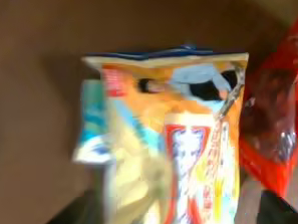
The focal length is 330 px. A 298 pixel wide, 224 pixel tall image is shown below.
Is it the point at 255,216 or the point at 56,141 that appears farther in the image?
the point at 56,141

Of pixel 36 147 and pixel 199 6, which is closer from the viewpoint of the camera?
pixel 36 147

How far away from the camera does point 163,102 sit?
0.226 metres

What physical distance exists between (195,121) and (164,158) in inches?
1.40

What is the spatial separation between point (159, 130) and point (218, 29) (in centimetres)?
15.7

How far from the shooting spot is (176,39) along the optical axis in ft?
1.091

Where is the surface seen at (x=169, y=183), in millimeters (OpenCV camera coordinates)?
(15, 50, 232)

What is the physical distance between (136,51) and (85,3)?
0.257ft

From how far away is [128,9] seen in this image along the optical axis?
1.123ft

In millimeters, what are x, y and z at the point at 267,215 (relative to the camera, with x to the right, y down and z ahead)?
(30, 26, 82)

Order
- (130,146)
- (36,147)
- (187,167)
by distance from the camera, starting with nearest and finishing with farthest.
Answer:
(187,167) → (130,146) → (36,147)

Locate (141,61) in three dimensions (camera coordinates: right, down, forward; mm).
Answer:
(-5, -36, 231)

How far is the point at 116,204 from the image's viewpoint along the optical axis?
0.248m

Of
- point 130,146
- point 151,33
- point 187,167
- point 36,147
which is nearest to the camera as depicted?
point 187,167

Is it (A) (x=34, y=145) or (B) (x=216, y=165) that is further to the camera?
(A) (x=34, y=145)

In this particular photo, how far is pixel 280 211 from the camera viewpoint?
7.6 cm

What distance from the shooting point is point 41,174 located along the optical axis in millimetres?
307

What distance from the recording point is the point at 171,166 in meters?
0.231

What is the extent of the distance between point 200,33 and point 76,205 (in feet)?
0.917

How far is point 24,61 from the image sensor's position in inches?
13.08

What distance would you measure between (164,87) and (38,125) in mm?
149

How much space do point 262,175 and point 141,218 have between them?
10.9cm

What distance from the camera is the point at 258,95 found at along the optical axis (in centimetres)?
27.4
